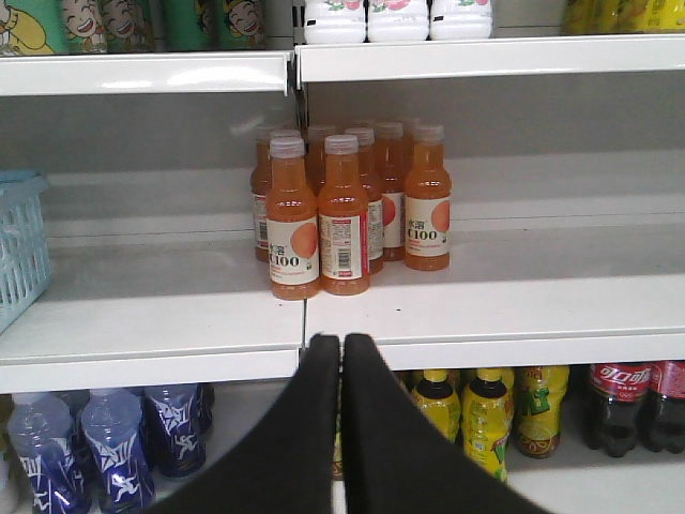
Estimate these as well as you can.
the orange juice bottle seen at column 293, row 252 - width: 58 mm
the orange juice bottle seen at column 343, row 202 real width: 57 mm
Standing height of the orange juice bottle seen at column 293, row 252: 190 mm
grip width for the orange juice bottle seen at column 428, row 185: 57 mm
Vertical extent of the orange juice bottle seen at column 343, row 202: 190 mm
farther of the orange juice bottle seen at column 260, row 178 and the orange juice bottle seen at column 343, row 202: the orange juice bottle seen at column 260, row 178
